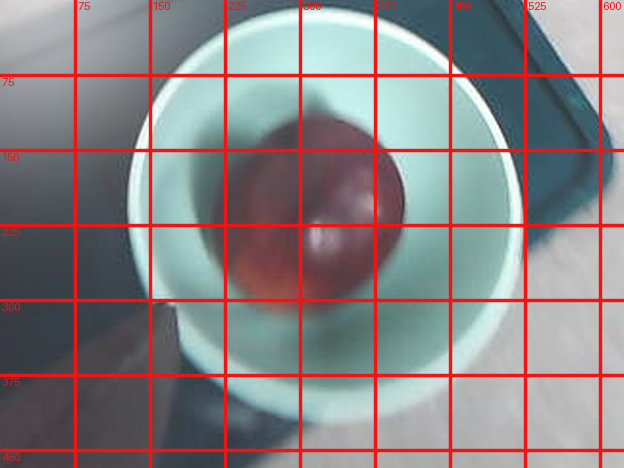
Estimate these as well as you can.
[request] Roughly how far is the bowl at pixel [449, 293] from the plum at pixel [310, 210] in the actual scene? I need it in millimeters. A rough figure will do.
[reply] 57 mm
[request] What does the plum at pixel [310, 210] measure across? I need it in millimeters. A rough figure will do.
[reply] 62 mm
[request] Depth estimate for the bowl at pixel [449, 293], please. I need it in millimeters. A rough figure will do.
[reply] 288 mm
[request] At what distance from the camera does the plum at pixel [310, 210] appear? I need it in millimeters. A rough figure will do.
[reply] 264 mm
